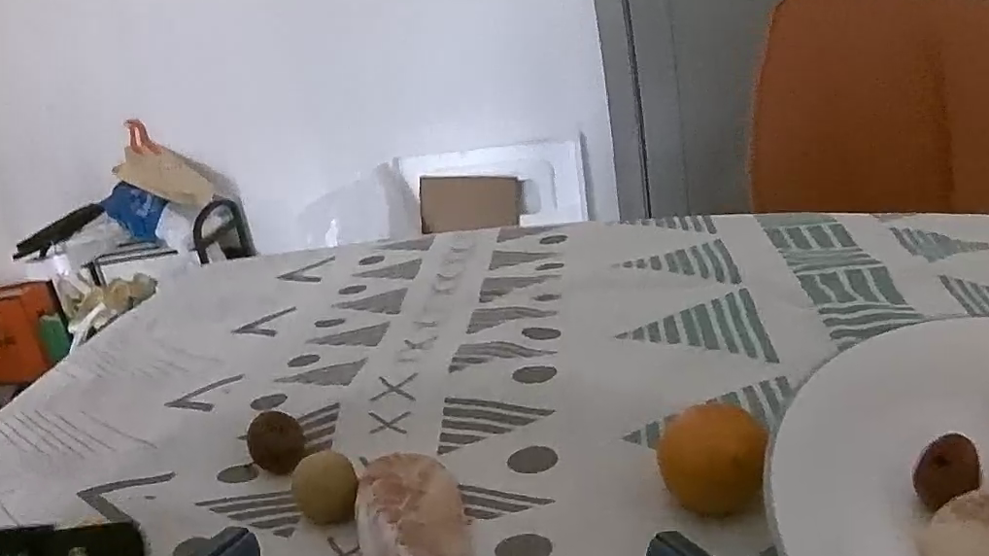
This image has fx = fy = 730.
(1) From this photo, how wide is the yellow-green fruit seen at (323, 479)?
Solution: roughly 2.5 cm
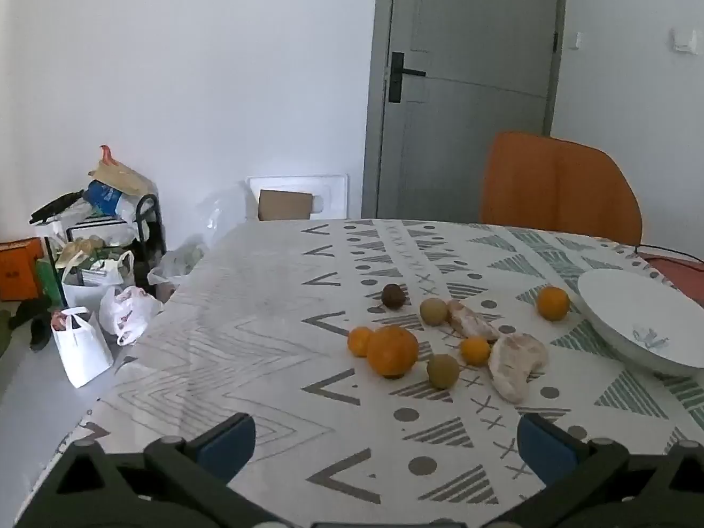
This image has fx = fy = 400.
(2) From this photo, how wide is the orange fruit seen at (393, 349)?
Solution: roughly 4.1 cm
